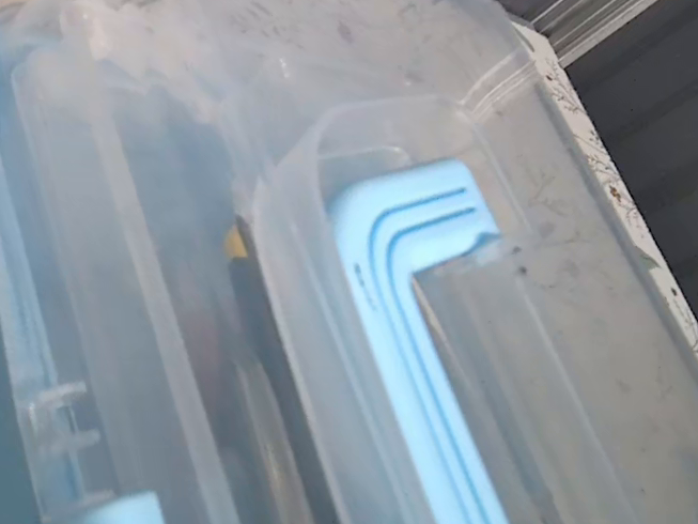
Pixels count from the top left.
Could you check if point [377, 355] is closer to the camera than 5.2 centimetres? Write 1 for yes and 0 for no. 0
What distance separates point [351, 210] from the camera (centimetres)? 13.0 centimetres
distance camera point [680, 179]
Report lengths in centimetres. 72.3 centimetres
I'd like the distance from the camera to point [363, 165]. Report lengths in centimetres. 13.9 centimetres
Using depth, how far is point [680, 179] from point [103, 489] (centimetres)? 68.5 centimetres
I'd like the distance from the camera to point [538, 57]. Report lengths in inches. 26.6 inches
